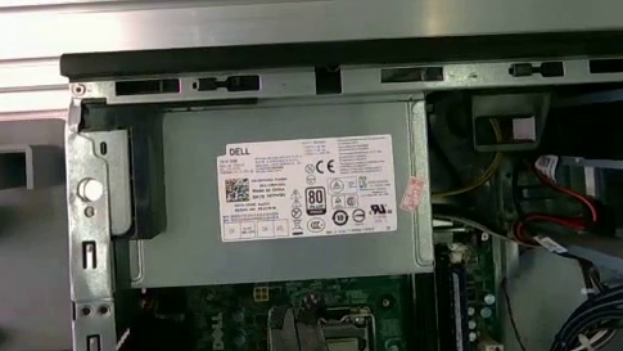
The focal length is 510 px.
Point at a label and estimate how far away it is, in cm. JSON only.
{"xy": [307, 187], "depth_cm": 22.2}
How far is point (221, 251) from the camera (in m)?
0.220
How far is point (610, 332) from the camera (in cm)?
30.9
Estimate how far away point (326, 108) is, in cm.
22.2
